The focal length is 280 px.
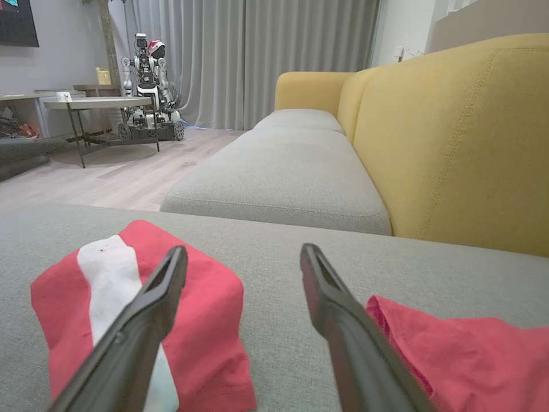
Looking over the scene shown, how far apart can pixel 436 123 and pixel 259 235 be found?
0.37 metres

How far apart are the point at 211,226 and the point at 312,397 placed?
0.891 ft

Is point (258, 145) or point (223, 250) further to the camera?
point (258, 145)

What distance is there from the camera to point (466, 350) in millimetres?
195

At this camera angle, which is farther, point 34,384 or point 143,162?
point 143,162

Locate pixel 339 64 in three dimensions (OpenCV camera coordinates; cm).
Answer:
(68.7, -149.7, 312.0)

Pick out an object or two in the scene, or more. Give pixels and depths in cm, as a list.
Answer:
- table (95, 103): 175.5 cm

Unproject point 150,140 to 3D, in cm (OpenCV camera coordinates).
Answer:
(-116.0, -61.4, 256.4)

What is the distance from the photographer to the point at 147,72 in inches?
97.43

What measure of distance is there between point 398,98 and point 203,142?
7.430 feet

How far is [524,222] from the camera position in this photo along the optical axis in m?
0.49

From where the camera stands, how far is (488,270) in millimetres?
377

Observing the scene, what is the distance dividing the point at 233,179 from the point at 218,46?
3.13 m

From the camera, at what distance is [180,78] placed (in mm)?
3418

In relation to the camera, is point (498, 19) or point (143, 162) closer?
point (498, 19)

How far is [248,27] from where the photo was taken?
3.11m

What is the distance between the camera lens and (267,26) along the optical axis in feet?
10.10

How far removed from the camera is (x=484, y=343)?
202mm
